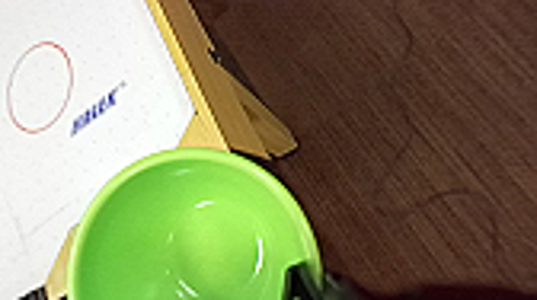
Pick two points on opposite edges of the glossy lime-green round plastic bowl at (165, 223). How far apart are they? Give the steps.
Actual span ≈ 12.9 cm
Edges: (81, 223), (308, 223)
Span in the image = 308 − 81 = 227 px
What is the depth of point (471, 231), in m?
0.850
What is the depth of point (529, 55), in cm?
84.3
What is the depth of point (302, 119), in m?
1.046
